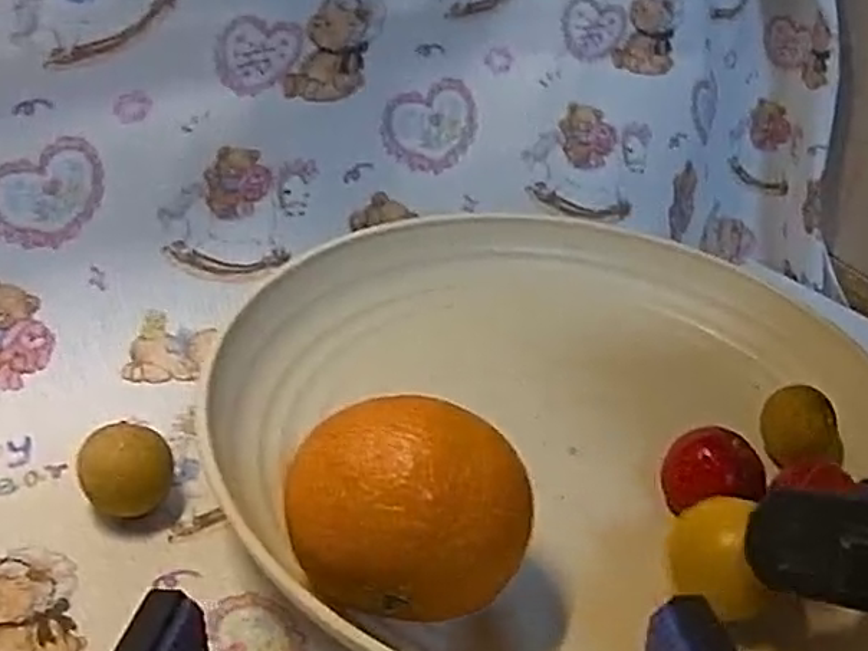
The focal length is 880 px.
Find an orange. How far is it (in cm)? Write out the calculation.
Pixel: (410, 506)
Edges: (285, 508), (532, 508)
Apparent span = 532 - 285 = 247 px
True span ~ 4.8 cm
Distance from the camera = focal length * true span / apparent span = 880 * 4.8 / 247 = 17.1 cm
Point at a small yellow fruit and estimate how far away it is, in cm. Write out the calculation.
Pixel: (122, 466)
Edges: (124, 421), (124, 519)
Apparent span = 519 - 421 = 98 px
True span ~ 2.3 cm
Distance from the camera = focal length * true span / apparent span = 880 * 2.3 / 98 = 20.7 cm
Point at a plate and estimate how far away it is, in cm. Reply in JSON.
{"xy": [594, 344], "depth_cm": 27.2}
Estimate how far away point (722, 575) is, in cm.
16.8
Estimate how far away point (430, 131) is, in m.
0.297
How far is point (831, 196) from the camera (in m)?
0.377
